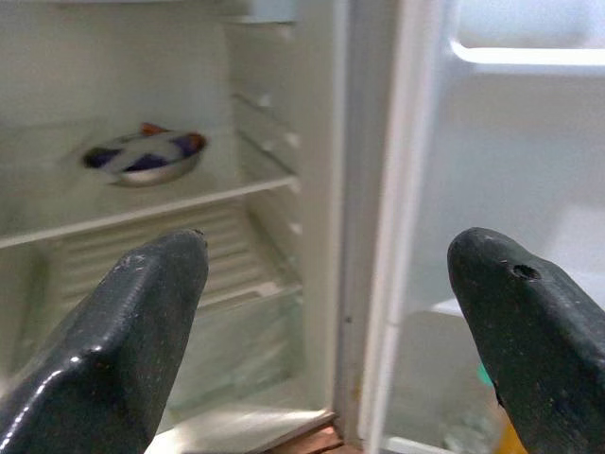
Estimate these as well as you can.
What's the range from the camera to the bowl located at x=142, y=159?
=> 494 mm
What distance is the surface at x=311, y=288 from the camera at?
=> 560 mm
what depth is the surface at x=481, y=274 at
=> 86 mm
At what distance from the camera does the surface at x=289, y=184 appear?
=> 514 mm
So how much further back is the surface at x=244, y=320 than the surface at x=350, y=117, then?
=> 221 mm
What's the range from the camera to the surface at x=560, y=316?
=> 62 mm
